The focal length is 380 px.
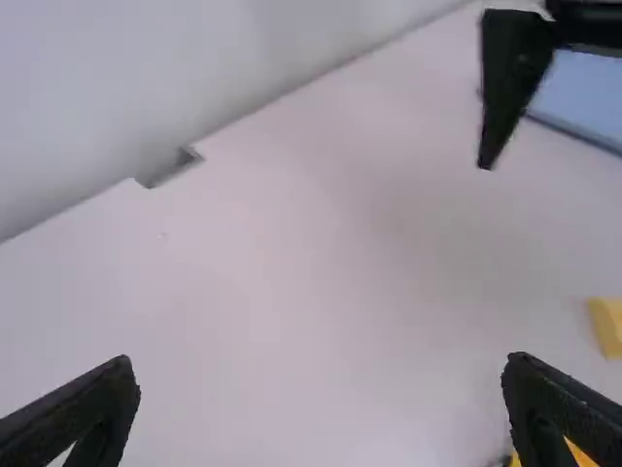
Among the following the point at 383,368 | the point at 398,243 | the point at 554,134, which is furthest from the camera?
the point at 554,134

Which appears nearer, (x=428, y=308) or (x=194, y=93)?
(x=428, y=308)

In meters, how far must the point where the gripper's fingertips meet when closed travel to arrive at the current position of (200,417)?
0.168

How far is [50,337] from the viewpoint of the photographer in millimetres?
256

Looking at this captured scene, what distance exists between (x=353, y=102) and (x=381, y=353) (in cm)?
32.7

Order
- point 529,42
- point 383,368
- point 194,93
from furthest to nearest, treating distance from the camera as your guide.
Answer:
point 194,93
point 383,368
point 529,42

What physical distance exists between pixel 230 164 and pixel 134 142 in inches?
3.82

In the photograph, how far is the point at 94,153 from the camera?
1.151ft

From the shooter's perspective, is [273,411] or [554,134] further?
[554,134]

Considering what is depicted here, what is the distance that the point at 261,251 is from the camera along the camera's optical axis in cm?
31.2

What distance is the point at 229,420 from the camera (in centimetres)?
22.7

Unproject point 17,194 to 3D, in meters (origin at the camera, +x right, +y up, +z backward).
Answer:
(-0.256, 0.037, -0.319)

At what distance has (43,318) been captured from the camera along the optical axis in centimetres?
26.5

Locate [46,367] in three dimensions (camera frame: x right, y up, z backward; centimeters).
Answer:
(-17.6, -8.4, -24.3)

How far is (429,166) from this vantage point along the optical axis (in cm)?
39.7

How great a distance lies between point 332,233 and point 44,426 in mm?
274

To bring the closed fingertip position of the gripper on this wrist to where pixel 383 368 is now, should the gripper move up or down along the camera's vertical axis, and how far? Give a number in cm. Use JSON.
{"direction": "down", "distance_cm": 5.3}

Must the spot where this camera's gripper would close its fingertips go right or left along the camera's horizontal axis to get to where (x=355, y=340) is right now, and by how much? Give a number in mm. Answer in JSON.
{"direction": "right", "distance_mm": 25}

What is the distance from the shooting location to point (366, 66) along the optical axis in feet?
1.764

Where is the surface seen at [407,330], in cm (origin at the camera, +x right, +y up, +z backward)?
(6.3, -6.7, -27.2)

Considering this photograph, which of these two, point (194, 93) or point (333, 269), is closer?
point (333, 269)

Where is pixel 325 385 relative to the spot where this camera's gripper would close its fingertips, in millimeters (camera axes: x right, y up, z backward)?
(3, -61, -148)

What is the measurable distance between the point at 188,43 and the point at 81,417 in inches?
14.70

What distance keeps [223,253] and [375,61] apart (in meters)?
0.395

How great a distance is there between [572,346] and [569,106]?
1.139ft

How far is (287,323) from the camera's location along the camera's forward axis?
0.271 m

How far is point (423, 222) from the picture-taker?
34.3 centimetres
